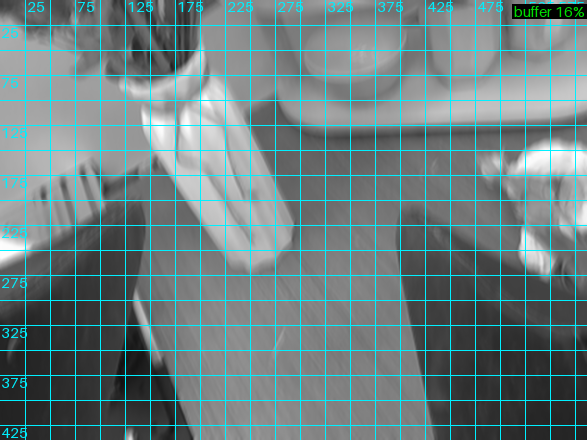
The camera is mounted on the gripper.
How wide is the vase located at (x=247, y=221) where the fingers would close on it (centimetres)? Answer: 7.7cm.
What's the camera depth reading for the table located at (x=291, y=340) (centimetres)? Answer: 48.9cm.
